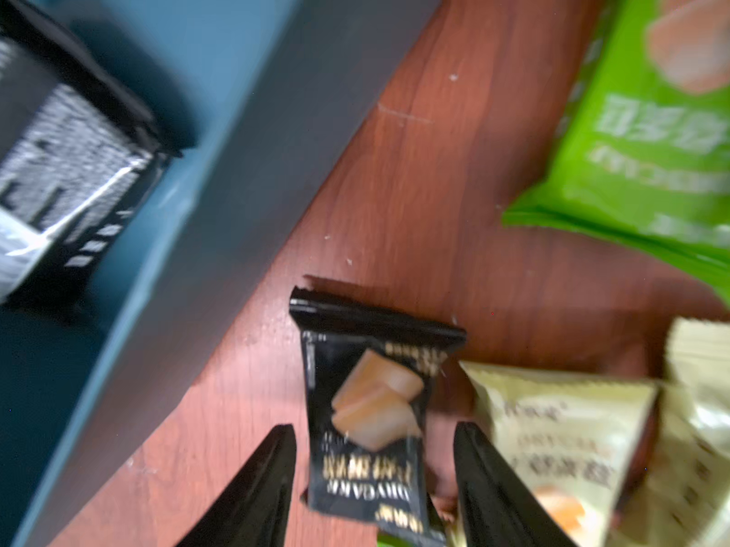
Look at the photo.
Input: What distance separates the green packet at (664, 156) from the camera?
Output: About 62 mm.
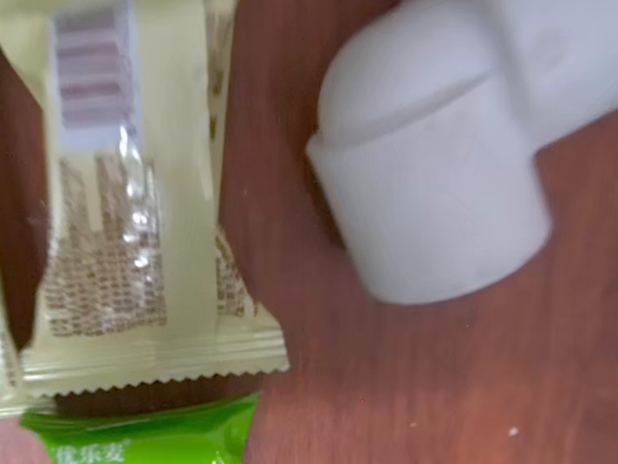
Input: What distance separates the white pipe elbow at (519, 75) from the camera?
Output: About 105 mm.
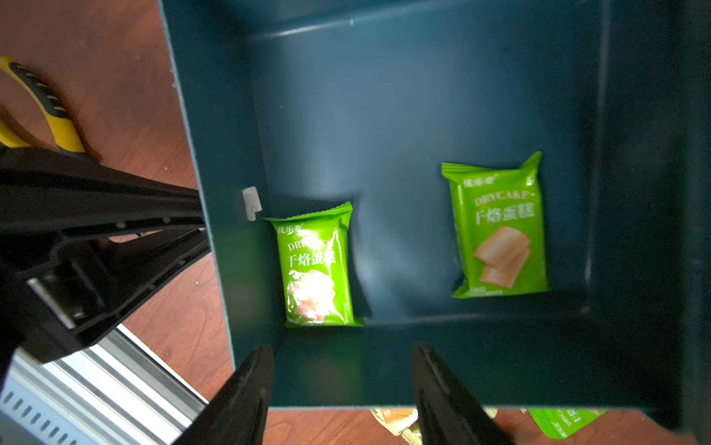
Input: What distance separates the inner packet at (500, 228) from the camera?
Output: About 167 mm.
